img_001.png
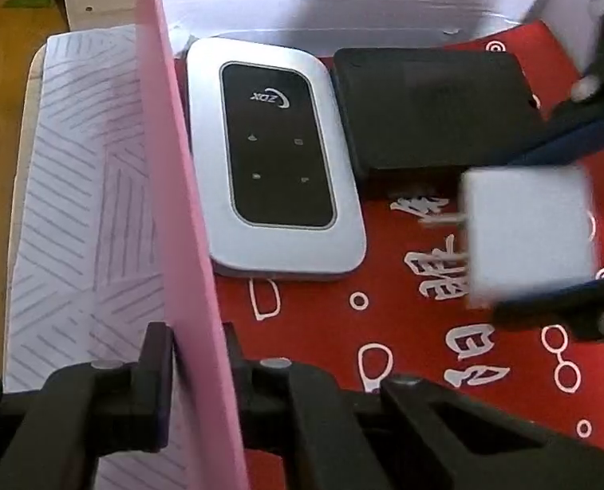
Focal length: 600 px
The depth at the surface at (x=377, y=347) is twenty centimetres.
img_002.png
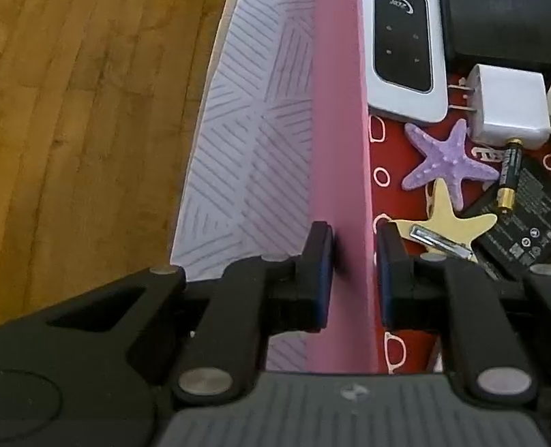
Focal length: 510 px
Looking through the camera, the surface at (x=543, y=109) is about twenty-three centimetres away.
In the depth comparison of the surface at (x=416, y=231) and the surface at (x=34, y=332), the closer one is the surface at (x=34, y=332).
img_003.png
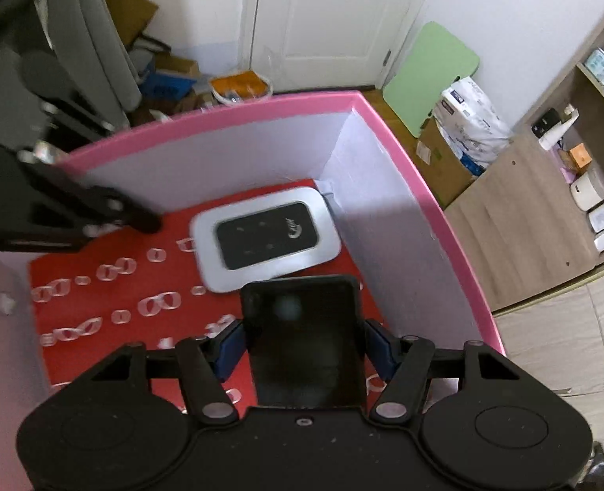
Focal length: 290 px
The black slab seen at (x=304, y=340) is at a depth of twelve centimetres.
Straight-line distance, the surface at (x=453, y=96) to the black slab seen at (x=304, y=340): one hundred fifteen centimetres.
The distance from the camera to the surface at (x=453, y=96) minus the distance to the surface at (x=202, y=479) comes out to eighty-seven centimetres.
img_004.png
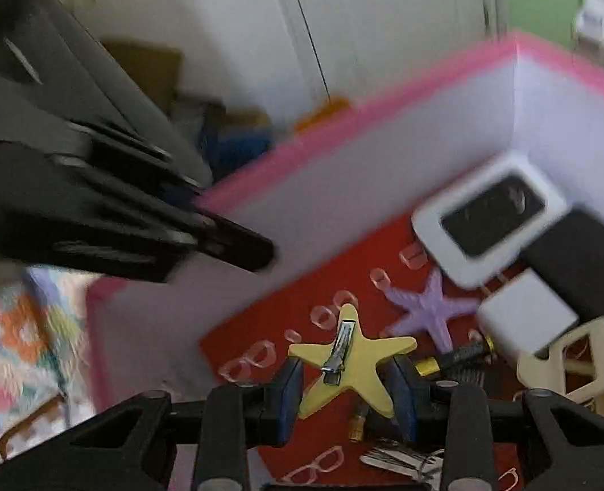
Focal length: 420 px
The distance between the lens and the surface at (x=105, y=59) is seventy-one centimetres.
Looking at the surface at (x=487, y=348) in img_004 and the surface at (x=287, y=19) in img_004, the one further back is the surface at (x=287, y=19) in img_004.
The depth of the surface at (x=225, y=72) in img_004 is one hundred thirteen centimetres.
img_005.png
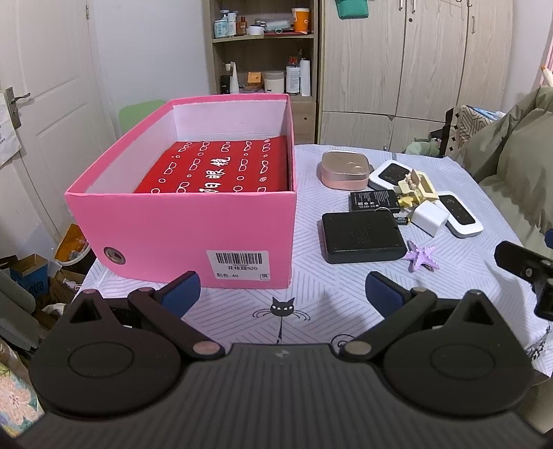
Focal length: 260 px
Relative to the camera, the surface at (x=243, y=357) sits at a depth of six centimetres.
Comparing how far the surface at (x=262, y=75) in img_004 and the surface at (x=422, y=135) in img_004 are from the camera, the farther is the surface at (x=262, y=75) in img_004.
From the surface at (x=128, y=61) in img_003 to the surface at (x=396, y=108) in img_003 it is one hundred thirty-one centimetres.
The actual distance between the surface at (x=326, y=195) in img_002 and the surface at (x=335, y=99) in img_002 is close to three centimetres.
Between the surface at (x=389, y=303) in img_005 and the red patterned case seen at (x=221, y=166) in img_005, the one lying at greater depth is the red patterned case seen at (x=221, y=166) in img_005.
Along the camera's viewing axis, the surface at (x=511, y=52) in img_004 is twenty-two centimetres out.
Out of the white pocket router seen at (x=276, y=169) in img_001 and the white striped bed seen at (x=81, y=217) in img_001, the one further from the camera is the white pocket router.
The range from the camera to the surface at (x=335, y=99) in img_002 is seventeen centimetres.
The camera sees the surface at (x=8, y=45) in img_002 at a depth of one hundred three centimetres.
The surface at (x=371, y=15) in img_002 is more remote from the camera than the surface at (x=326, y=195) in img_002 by six centimetres.
